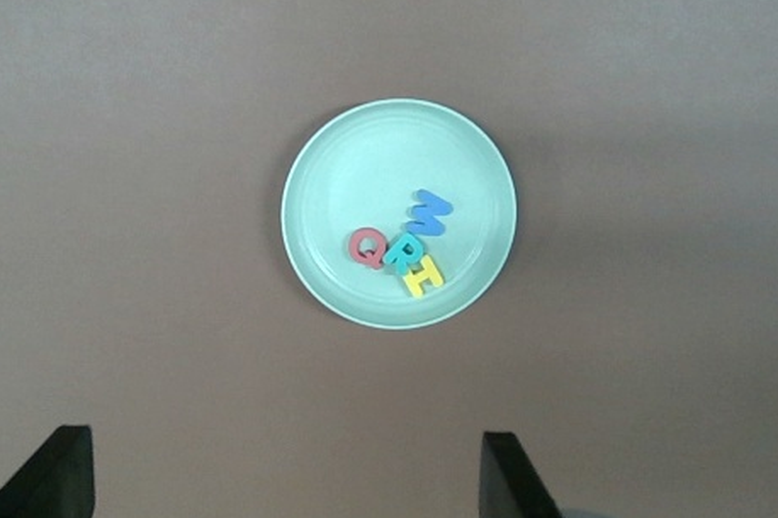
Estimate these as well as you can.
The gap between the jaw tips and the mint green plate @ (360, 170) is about forty-two centimetres.
